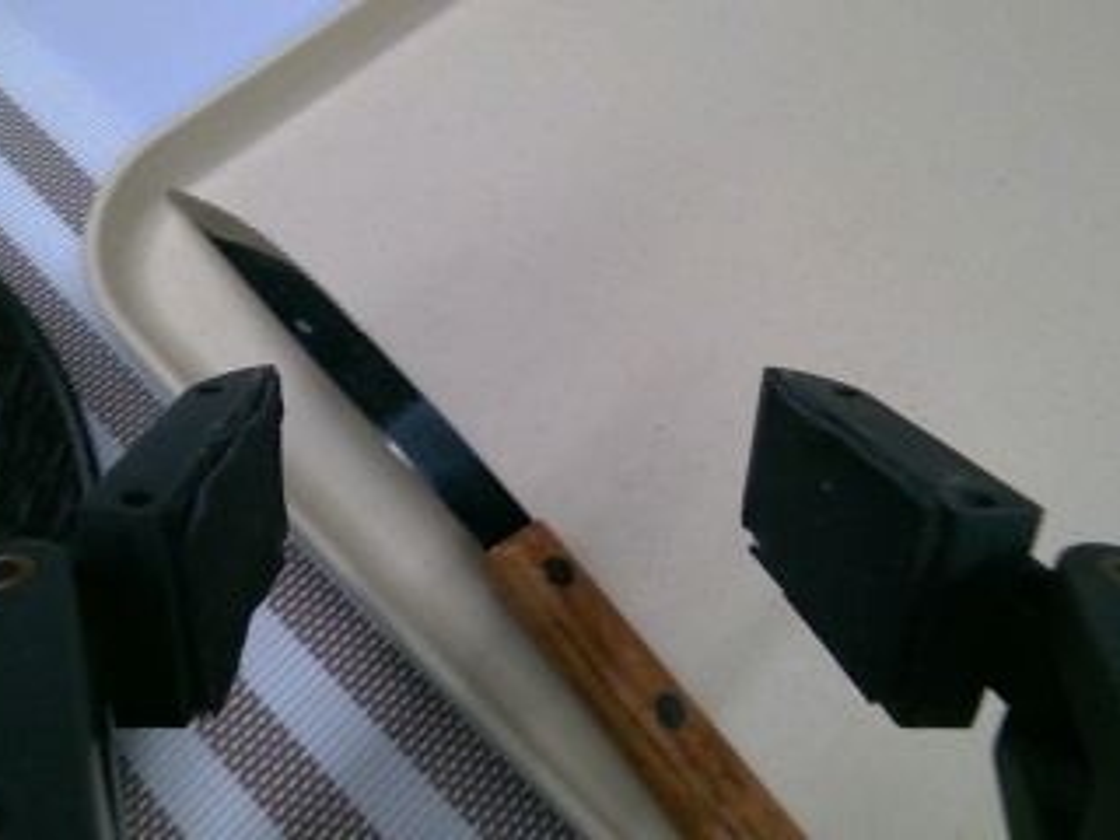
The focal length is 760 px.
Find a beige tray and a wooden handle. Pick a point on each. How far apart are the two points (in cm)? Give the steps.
Beige tray: at (621, 201), depth ≈ 17.2 cm
Wooden handle: at (705, 785), depth ≈ 11.5 cm
Gap in the image plane ≈ 10.5 cm
Depth gap = 17.2 - 11.5 = 5.7 cm
Straight-line distance = sqrt(gap in the image plane^2 + depth gap^2) = sqrt(10.5^2 + 5.7^2) = 11.9 cm
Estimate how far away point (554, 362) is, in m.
0.156
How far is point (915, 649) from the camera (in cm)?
7.4
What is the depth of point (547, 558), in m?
0.128
